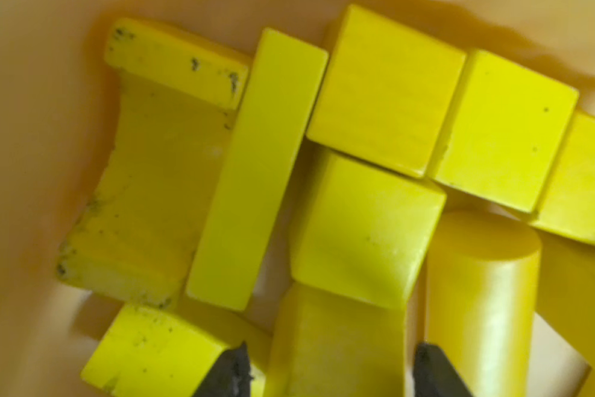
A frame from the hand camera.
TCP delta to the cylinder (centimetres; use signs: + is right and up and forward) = (+4.1, +0.7, +1.4)
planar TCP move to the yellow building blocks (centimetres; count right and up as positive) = (+1.4, +5.6)
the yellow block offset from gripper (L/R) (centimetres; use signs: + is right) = +0.3
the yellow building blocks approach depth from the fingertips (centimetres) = 2.3
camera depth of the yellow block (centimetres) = 9.6
